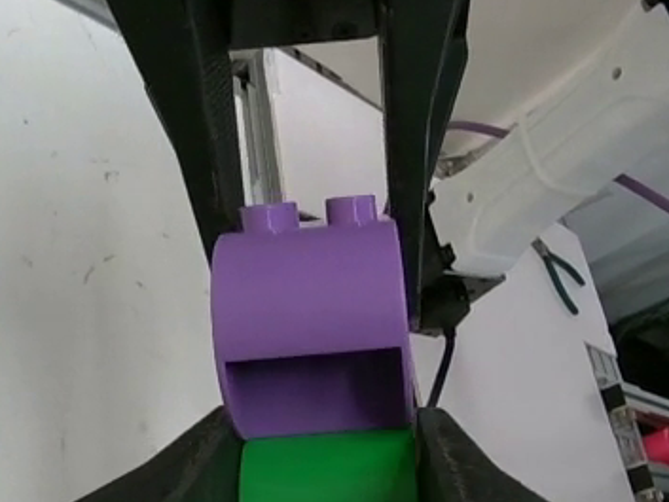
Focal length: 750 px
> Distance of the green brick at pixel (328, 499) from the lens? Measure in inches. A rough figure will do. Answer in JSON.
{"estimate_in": 5}
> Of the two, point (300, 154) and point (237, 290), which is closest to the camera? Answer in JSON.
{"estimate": "point (237, 290)"}
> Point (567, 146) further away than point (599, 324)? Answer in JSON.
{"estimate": false}
